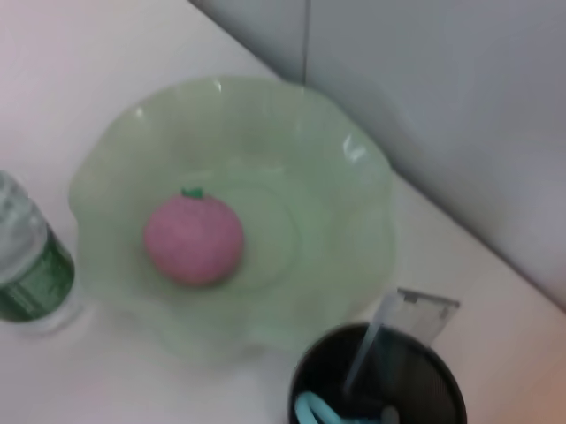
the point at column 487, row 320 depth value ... 0.382 m.
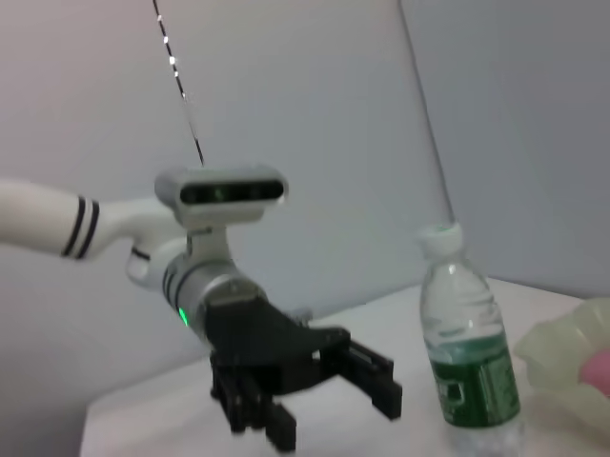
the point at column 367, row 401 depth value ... 0.580 m.
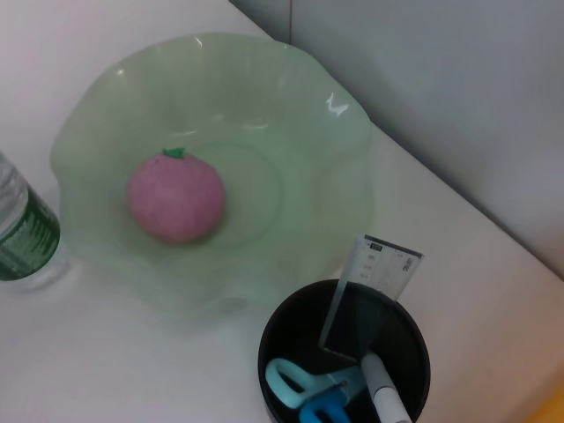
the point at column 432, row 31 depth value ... 0.349 m.
